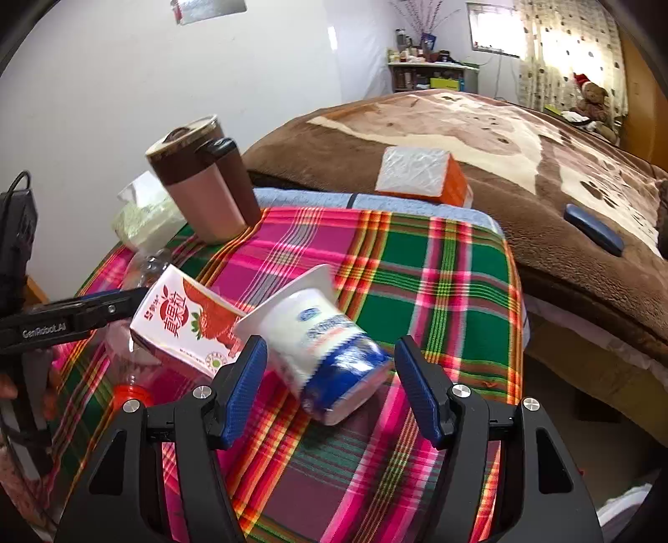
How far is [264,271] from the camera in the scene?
0.229m

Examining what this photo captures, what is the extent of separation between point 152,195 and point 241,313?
283 mm

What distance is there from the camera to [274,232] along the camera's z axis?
10.43 inches

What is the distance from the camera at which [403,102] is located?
0.826 meters

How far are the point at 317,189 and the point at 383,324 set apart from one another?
14.19 inches

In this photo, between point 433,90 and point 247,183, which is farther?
point 433,90

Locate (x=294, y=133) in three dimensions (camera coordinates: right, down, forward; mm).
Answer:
(-86, -384, 606)

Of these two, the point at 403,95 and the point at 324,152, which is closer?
the point at 324,152

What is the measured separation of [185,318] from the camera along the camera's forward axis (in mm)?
133

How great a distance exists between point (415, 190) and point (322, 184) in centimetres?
23.8

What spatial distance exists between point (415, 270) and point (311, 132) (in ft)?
1.820

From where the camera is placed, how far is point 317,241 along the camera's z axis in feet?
0.795

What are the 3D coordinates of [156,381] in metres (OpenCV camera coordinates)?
(-0.139, 0.084, 0.164)

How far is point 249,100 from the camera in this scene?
1084mm

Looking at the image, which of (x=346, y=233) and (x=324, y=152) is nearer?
(x=346, y=233)

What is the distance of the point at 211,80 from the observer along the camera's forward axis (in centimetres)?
88.0

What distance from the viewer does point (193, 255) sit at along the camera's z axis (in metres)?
0.274
